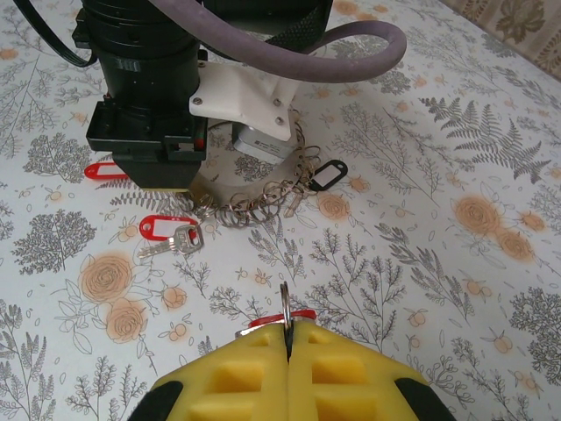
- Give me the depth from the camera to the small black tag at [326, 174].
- about 34.1 cm
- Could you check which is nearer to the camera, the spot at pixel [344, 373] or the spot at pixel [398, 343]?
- the spot at pixel [344, 373]
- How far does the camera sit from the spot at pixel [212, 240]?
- about 29.7 cm
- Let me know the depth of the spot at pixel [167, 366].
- about 24.3 cm
